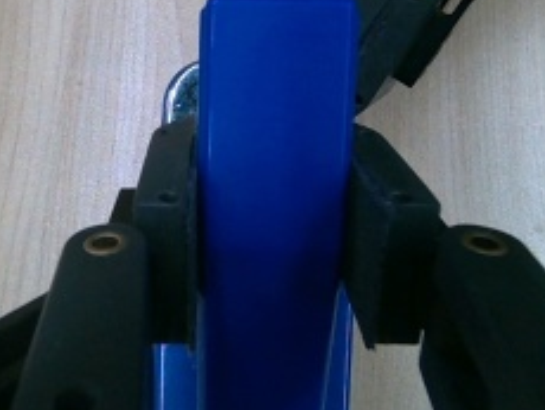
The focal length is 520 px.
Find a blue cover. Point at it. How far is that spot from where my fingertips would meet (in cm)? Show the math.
Where the fingertips would meet: at (252, 167), depth ≈ 11.4 cm
Blue cover: at (276, 86), depth ≈ 7.4 cm
Forward = object depth - fingertip depth = 7.4 - 11.4 = -4.0 cm
Right of the fingertips ≈ 0.0 cm
Down from the fingertips ≈ -1.4 cm
Straight-line distance = sqrt(forward^2 + right^2 + down^2) = sqrt((-4.0)^2 + 0.0^2 + (-1.4)^2) = 4.2 cm
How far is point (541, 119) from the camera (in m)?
0.159
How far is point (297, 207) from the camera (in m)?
0.072
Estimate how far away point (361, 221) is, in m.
0.069
